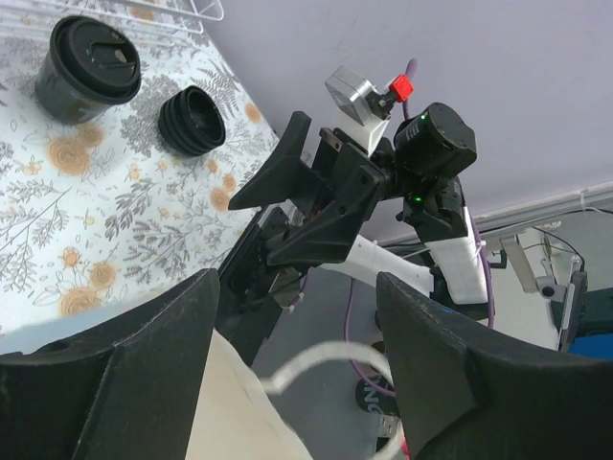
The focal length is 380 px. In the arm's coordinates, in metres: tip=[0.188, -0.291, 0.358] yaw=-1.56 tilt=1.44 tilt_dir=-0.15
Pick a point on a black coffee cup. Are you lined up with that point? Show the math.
Black coffee cup: at (90, 71)
Spot straight below the gripper: (9, 361)
Offset right in the picture ≈ -0.046 m (as if seen from straight overhead; perspective puts the point's pixel right of the landing spot)
Offset up in the picture ≈ 0.249 m
Picture right, in the arm's axes = (cos(yaw), sin(yaw)) = (cos(-1.56), sin(-1.56)) = (0.011, -1.000)
Picture up, in the arm's axes = (-sin(yaw), cos(yaw)) = (1.000, 0.011)
Move = offset right × picture right + offset up × picture up = -0.046 × (0.011, -1.000) + 0.249 × (1.000, 0.011) = (0.248, 0.049) m
Target = tip + move = (0.188, -0.291) + (0.248, 0.049) = (0.436, -0.242) m
Length of the move = √(0.248² + 0.049²) = 0.253 m
Lined up (within 0.02 m)? 0.253 ≥ 0.02, so no
